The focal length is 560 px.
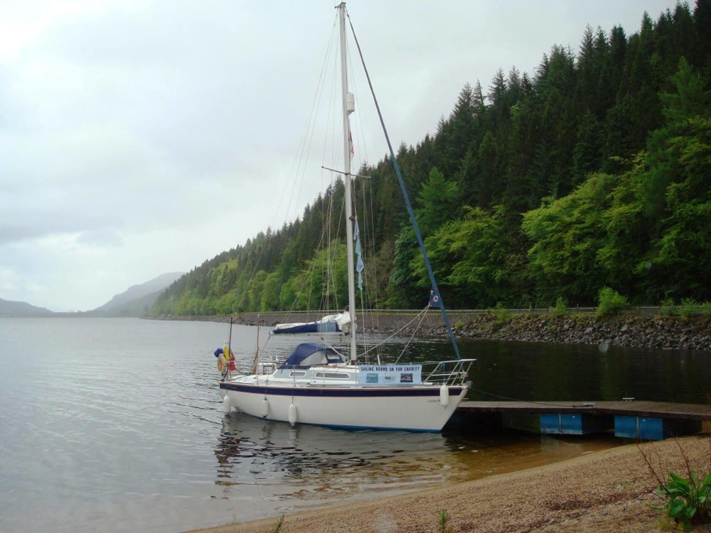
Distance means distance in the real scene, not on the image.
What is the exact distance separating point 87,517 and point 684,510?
13747 mm

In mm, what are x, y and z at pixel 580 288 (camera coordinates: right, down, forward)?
(24455, 2378, 61000)

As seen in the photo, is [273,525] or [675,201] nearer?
[273,525]

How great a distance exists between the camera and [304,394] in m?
23.1

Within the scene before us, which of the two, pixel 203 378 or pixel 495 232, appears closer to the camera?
pixel 203 378

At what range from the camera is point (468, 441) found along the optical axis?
67.4ft

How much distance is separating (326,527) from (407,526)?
1.84 m

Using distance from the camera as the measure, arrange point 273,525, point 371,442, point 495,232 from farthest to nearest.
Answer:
1. point 495,232
2. point 371,442
3. point 273,525

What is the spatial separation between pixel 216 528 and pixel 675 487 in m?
9.90

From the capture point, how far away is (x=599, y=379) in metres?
30.5

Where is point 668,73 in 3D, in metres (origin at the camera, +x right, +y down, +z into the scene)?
(35.53, -21.97, 63.66)

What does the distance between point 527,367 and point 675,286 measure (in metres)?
22.1

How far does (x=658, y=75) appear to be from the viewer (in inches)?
2736

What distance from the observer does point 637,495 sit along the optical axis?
9.62 m

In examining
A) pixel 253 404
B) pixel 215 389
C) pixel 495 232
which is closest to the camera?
pixel 253 404

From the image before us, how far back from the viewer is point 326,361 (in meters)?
25.5

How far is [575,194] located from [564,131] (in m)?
13.2

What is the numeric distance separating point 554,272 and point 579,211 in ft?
23.8

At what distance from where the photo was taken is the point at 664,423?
18.3m

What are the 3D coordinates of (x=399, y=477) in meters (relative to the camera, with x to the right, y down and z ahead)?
(1.29, 6.20, 16.48)

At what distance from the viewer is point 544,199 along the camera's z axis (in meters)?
68.2

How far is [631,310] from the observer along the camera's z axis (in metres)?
51.8
